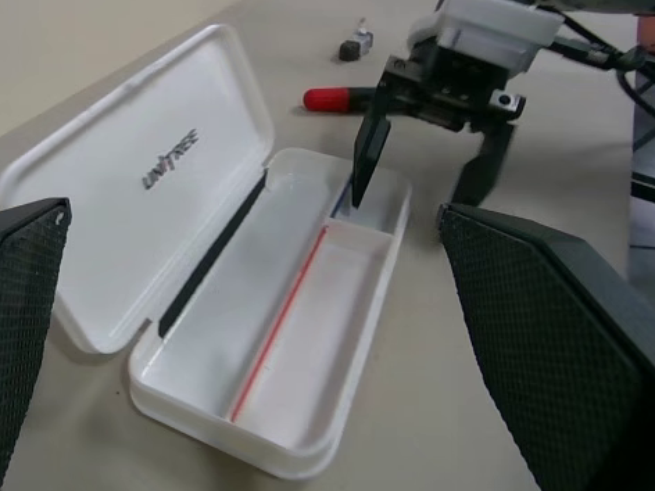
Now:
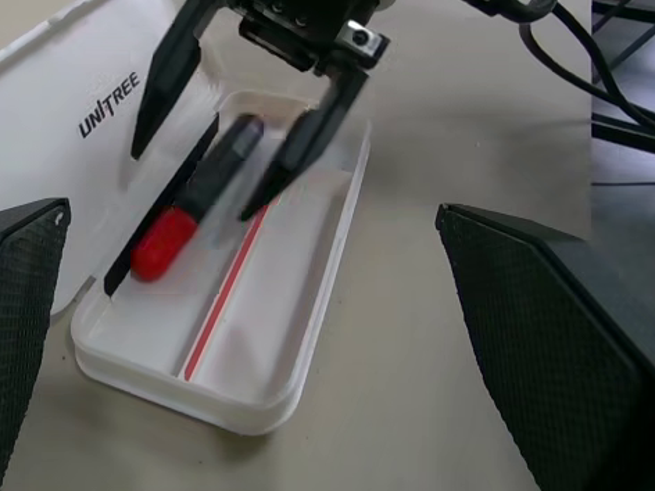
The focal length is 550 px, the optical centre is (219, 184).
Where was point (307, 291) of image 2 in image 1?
[346, 346]
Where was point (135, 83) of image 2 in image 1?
[194, 140]
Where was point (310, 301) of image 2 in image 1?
[348, 355]
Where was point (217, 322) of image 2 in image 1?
[260, 369]
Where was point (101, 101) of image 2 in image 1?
[164, 157]
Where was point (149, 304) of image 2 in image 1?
[197, 347]
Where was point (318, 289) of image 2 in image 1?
[357, 344]
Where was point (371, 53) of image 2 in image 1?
moved
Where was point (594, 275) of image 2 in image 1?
on the gripper
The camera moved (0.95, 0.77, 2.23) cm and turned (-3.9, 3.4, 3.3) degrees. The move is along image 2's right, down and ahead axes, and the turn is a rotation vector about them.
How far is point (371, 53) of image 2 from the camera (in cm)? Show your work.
In image 1: it moved, so can't triangulate
Depth ~ 20.7 cm
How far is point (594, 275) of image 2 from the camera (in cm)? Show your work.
In image 1: it moves with the camera, so can't triangulate
Depth ~ 6.7 cm
